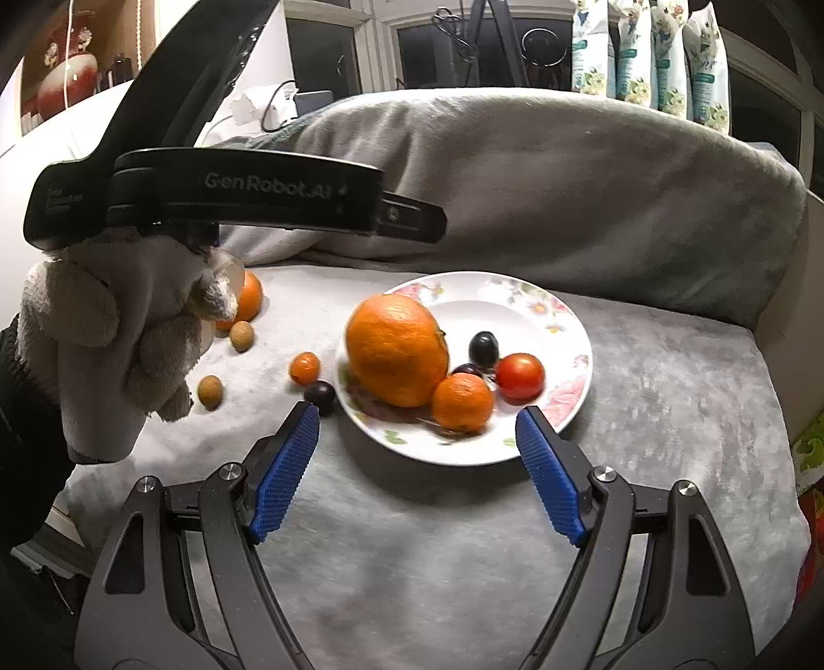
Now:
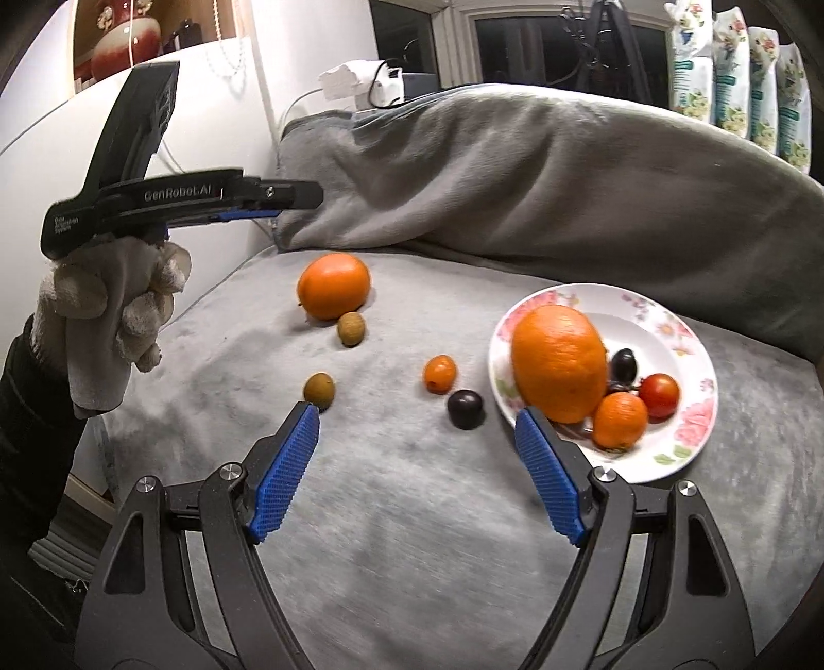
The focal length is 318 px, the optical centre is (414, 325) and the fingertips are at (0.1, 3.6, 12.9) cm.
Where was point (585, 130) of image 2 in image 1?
[440, 123]
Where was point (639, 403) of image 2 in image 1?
[480, 383]
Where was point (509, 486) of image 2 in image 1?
[356, 468]
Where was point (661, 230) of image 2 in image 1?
[535, 210]
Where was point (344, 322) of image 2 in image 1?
[234, 330]
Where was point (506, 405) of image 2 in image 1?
[344, 392]
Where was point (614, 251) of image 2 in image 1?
[489, 238]
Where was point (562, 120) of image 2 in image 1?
[418, 119]
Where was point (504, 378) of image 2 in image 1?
[347, 368]
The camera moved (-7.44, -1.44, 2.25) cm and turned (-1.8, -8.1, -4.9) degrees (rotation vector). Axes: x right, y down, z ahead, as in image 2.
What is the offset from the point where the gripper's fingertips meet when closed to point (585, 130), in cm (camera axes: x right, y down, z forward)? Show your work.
Match in image 1: (440, 123)
Lens distortion: too large to triangulate
Estimated depth ≈ 20.4 cm
Right of the camera ≈ 14.5 cm
Down from the camera ≈ -16.7 cm
From the fingertips = (right, down, depth) - fingertips = (14.5, -16.7, 20.4) - (0.1, 3.6, 12.9) = (14.4, -20.3, 7.5) cm
Between the fingers? no
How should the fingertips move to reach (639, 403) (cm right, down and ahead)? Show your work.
Match in image 1: (480, 383)
Lens distortion: too large to triangulate
Estimated depth ≈ 14.7 cm
Right of the camera ≈ 13.1 cm
Down from the camera ≈ 4.5 cm
From the fingertips = (right, down, depth) - fingertips = (13.1, 4.5, 14.7) - (0.1, 3.6, 12.9) = (13.0, 0.9, 1.8) cm
Between the fingers? no
